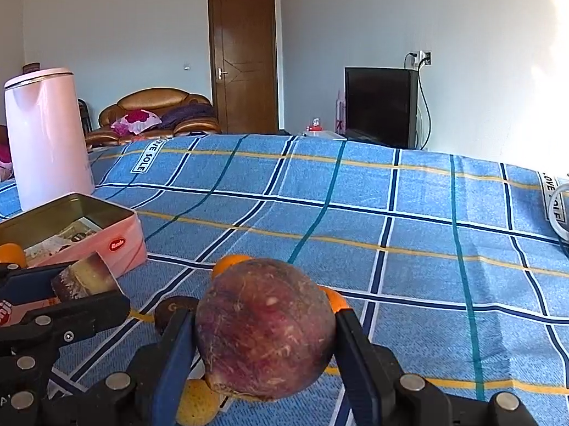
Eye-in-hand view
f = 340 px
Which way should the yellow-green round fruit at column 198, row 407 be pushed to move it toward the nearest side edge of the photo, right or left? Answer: Left.
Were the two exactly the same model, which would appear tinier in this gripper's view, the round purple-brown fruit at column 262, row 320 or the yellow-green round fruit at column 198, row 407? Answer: The yellow-green round fruit.
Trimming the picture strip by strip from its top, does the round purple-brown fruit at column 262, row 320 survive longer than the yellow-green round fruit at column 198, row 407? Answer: No.
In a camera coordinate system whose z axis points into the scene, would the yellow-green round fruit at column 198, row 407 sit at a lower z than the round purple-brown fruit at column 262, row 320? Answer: No.
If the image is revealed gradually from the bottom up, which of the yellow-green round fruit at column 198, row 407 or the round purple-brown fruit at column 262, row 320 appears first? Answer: The yellow-green round fruit.
